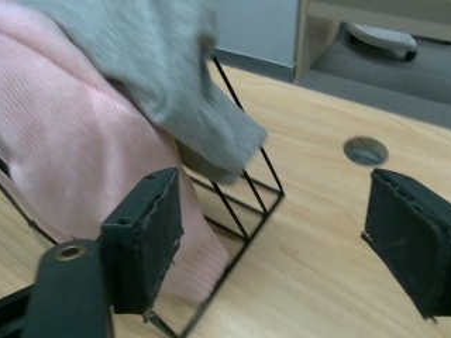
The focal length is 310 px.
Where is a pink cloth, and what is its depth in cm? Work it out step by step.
Position in the image: (79, 145)
Edge pixels: (24, 201), (125, 99)
Size in the image = √((125 - 24)² + (201 - 99)²) = 144 px
Actual size ≈ 7.0 cm
Distance from the camera = focal length · actual size / size in the image = 310 · 7.0 / 144 = 15.1 cm
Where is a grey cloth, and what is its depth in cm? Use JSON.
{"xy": [145, 38], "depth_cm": 15.1}
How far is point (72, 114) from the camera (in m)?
0.13
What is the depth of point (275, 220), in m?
0.29
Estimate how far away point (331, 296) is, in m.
0.24
